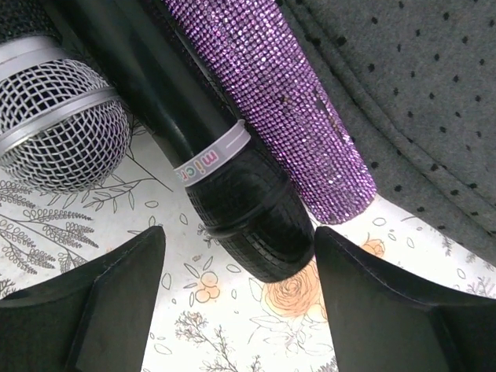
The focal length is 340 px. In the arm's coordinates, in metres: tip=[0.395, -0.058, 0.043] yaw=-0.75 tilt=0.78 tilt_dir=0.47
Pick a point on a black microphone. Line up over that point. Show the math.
Black microphone: at (245, 200)
Spot straight below the gripper: (241, 229)
Gap right in the picture ≈ -0.001 m
Gap up in the picture ≈ 0.014 m
Picture right, in the arm's axes = (cos(yaw), sin(yaw)) = (cos(-0.75), sin(-0.75)) = (0.732, -0.682)
Picture up, in the arm's axes = (-sin(yaw), cos(yaw)) = (0.682, 0.732)
Move = gap right × picture right + gap up × picture up = -0.001 × (0.732, -0.682) + 0.014 × (0.682, 0.732) = (0.009, 0.011) m
Goal = tip + move = (0.395, -0.058) + (0.009, 0.011) = (0.404, -0.047) m
Distance to move = √(0.009² + 0.011²) = 0.014 m
Lined up before moving (within 0.02 m)? 0.014 < 0.02, so yes
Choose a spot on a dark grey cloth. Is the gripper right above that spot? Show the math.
Dark grey cloth: at (446, 69)
Spot straight below the gripper: (241, 229)
Gap right in the picture ≈ 0.129 m
Gap up in the picture ≈ 0.078 m
Picture right, in the arm's axes = (cos(yaw), sin(yaw)) = (cos(-0.75), sin(-0.75)) = (0.732, -0.682)
Picture up, in the arm's axes = (-sin(yaw), cos(yaw)) = (0.682, 0.732)
Move = gap right × picture right + gap up × picture up = 0.129 × (0.732, -0.682) + 0.078 × (0.682, 0.732) = (0.148, -0.031) m
Goal = tip + move = (0.395, -0.058) + (0.148, -0.031) = (0.543, -0.089) m
Distance to move = √(0.148² + (-0.031)²) = 0.151 m
Lined up (within 0.02 m)? 0.151 ≥ 0.02, so no
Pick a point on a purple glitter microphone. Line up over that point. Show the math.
Purple glitter microphone: at (236, 27)
Spot straight below the gripper: (241, 229)
Gap right in the picture ≈ -0.003 m
Gap up in the picture ≈ 0.083 m
Picture right, in the arm's axes = (cos(yaw), sin(yaw)) = (cos(-0.75), sin(-0.75)) = (0.732, -0.682)
Picture up, in the arm's axes = (-sin(yaw), cos(yaw)) = (0.682, 0.732)
Move = gap right × picture right + gap up × picture up = -0.003 × (0.732, -0.682) + 0.083 × (0.682, 0.732) = (0.054, 0.063) m
Goal = tip + move = (0.395, -0.058) + (0.054, 0.063) = (0.449, 0.005) m
Distance to move = √(0.054² + 0.063²) = 0.083 m
Lined up before moving (within 0.02 m)? 0.083 ≥ 0.02, so no
